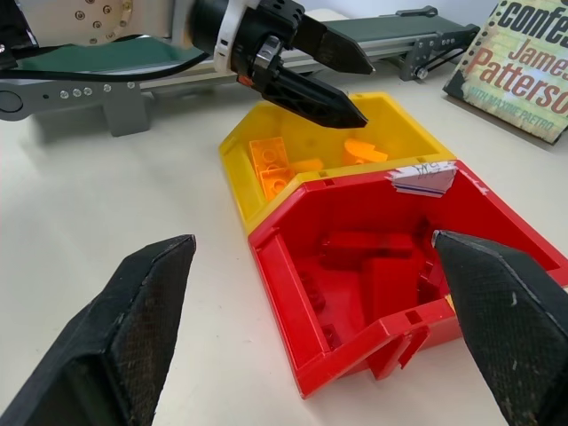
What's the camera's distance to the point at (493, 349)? about 0.074 metres
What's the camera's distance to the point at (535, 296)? about 0.064 metres
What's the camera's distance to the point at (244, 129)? about 0.328 metres
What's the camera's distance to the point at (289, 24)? about 0.232 metres
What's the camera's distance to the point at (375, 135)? about 0.365 metres
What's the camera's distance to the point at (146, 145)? about 0.389 metres
